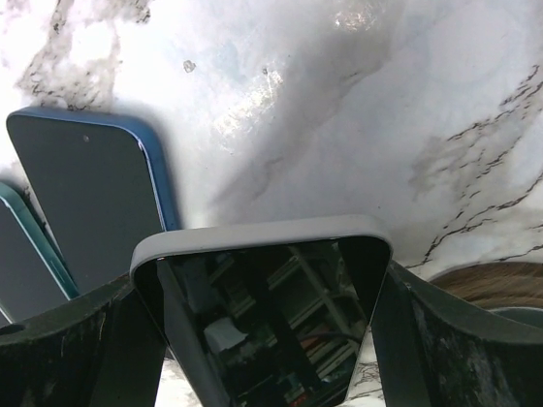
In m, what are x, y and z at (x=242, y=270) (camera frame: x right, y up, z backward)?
(-0.008, -0.020, -0.113)

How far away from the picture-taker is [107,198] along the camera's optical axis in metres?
0.167

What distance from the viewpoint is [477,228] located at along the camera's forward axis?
0.422 feet

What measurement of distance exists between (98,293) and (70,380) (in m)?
0.030

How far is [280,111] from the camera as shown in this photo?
5.16 inches

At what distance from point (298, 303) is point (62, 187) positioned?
0.395 ft

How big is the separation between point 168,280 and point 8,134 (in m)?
0.128

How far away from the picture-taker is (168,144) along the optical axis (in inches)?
6.05

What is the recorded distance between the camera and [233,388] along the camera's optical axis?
0.155 meters

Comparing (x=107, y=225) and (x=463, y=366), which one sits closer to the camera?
(x=463, y=366)

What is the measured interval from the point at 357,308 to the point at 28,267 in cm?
18.9

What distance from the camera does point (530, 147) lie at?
0.110 metres

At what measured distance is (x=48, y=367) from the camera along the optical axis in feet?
0.225

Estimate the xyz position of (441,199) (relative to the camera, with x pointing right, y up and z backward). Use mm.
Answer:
(58, 1, -128)

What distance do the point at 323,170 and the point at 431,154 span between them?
1.46 inches

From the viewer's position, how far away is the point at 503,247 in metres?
0.129

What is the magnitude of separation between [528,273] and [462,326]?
0.241 ft

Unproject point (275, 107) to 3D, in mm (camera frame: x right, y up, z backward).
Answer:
(2, 33, -131)

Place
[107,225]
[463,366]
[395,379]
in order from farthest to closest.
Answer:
[107,225] > [395,379] > [463,366]

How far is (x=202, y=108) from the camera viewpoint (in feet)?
0.461

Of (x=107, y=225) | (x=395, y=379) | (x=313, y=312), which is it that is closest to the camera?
(x=395, y=379)

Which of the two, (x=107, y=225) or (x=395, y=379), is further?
(x=107, y=225)

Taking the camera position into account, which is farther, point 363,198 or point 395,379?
point 363,198
